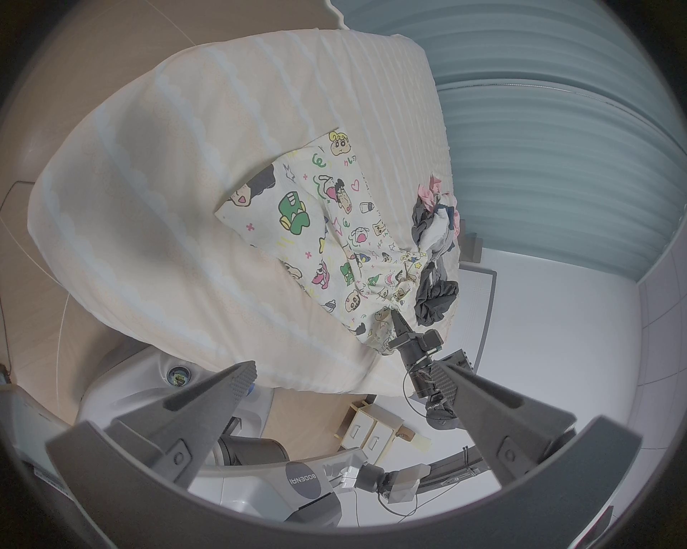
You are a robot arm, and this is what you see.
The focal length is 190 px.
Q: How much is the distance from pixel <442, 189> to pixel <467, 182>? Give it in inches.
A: 30.1 in
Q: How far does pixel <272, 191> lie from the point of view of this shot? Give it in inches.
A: 6.5 in
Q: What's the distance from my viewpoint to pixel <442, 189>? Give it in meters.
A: 0.896 m
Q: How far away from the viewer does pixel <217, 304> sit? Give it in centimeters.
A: 17.8 cm
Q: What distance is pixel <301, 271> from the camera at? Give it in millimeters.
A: 229 mm
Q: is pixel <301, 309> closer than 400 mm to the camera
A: yes
